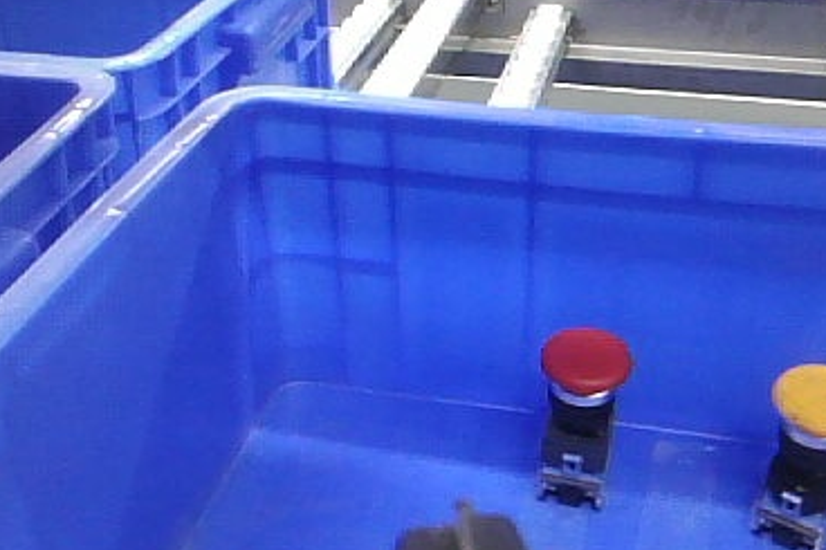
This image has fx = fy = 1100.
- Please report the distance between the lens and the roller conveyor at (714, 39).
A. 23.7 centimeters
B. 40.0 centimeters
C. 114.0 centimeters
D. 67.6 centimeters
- C
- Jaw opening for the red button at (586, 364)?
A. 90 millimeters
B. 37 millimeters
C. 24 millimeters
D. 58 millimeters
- B
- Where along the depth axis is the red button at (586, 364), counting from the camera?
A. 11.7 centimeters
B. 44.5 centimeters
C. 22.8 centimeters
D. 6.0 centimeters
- B
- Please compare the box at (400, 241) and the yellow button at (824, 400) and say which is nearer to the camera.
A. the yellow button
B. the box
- A
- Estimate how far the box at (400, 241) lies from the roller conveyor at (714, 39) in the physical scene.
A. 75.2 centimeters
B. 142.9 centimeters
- A
